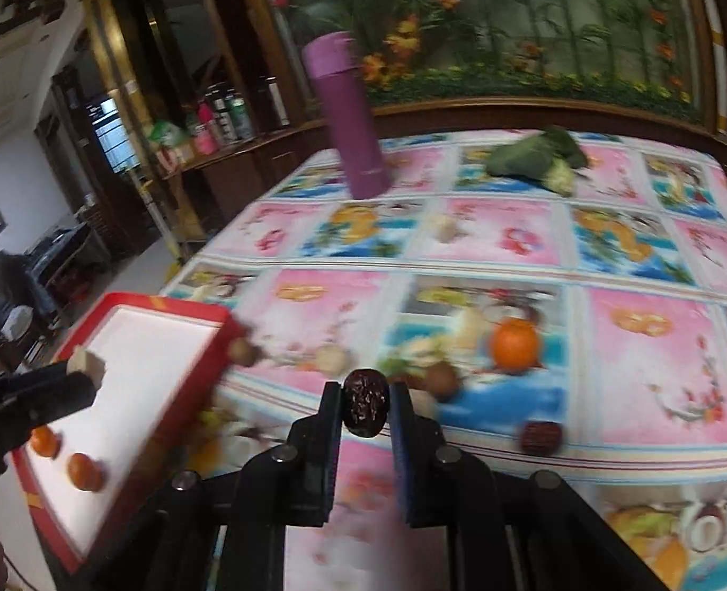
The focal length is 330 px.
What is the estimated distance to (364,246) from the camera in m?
0.328

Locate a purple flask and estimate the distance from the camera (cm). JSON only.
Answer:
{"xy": [351, 121], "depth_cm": 35.7}

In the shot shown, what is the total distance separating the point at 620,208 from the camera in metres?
0.278

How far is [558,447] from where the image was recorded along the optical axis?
13.5 cm

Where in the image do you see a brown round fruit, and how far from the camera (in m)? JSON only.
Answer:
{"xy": [444, 378], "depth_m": 0.167}

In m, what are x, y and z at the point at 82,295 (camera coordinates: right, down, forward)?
(-3.258, -0.052, 2.737)

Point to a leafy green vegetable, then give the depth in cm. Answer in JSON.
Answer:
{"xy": [537, 158], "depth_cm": 32.3}

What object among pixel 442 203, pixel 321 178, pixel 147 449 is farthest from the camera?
pixel 321 178

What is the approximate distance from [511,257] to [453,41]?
1142mm

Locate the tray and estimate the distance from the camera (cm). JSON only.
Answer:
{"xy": [155, 370], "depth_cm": 25.0}

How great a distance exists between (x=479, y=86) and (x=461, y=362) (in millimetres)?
1214

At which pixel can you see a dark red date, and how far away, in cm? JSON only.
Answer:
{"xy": [365, 402], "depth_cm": 11.6}

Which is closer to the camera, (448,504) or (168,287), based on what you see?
(448,504)

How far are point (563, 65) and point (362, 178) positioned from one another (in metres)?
1.073

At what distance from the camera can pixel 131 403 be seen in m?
0.225

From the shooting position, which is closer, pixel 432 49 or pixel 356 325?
pixel 356 325

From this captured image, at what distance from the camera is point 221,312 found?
25.7 cm

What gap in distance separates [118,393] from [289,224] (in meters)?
0.297

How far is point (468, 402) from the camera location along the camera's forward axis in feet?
0.570

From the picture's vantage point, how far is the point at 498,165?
0.368 metres

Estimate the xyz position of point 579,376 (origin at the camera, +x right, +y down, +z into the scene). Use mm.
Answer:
(131, 47, 161)

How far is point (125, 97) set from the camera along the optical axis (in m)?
1.422
